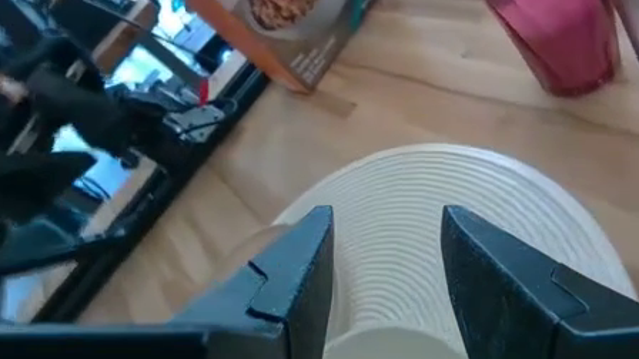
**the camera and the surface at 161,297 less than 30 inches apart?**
Yes.

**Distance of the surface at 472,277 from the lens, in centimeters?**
~8.7 centimeters.

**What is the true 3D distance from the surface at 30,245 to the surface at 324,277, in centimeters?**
~61.3 centimeters.

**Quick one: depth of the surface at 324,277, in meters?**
~0.085 meters.

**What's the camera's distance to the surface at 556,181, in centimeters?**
~32.2 centimeters.

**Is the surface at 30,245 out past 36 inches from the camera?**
No.

